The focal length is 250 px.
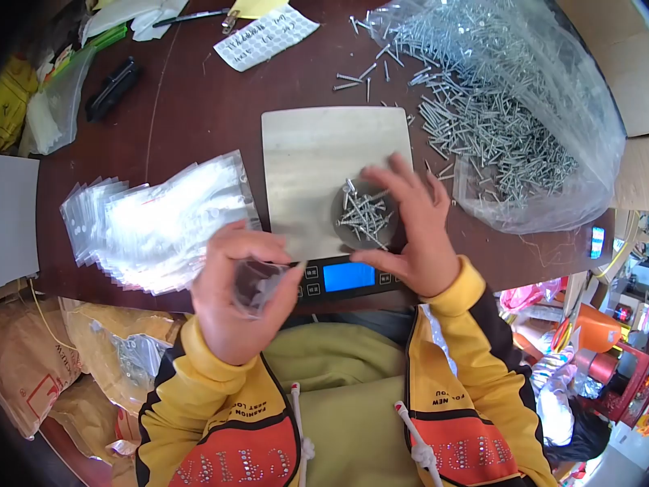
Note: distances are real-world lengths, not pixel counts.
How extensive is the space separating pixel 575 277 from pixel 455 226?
553 mm

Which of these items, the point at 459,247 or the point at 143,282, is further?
the point at 459,247

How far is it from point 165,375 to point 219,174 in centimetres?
23.2

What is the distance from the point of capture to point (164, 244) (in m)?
0.27

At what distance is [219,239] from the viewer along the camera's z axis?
152 millimetres

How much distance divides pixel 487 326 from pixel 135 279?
0.43 m

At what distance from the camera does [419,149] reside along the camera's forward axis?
0.965 feet

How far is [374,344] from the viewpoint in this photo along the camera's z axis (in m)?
0.29

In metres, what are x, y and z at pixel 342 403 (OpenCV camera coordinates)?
(0.016, 0.161, 0.214)

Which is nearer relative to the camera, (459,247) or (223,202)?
(223,202)

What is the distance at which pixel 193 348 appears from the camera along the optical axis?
17.7cm

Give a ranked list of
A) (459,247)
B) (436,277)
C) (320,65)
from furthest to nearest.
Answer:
(459,247), (320,65), (436,277)

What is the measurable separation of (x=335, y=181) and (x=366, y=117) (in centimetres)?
8.1

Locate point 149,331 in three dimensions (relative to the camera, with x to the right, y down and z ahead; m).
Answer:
(-0.244, 0.120, 0.267)

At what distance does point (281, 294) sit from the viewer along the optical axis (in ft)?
0.58

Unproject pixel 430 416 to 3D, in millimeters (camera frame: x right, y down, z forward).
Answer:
(98, 167, 181)

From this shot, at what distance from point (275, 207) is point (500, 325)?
291 mm

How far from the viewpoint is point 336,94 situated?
27.1cm

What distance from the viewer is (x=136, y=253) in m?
0.26

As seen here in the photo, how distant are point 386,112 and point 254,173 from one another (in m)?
0.17

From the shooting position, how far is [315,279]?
28.1cm

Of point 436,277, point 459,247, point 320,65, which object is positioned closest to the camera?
point 436,277

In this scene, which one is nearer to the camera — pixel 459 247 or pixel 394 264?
pixel 394 264
